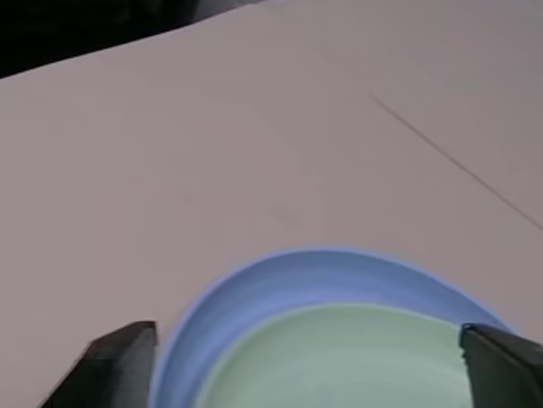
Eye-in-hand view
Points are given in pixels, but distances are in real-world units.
Measure the straight-line distance from the spot at (354, 89) to the spot at (99, 285). Answer: 25.1 centimetres.
quick check: the spot at (540, 46) or the spot at (125, 282) closer to cam? Answer: The spot at (125, 282).
I need the actual distance from the spot at (540, 46) to the spot at (229, 200), not the on-screen one. Answer: 47.5 centimetres.
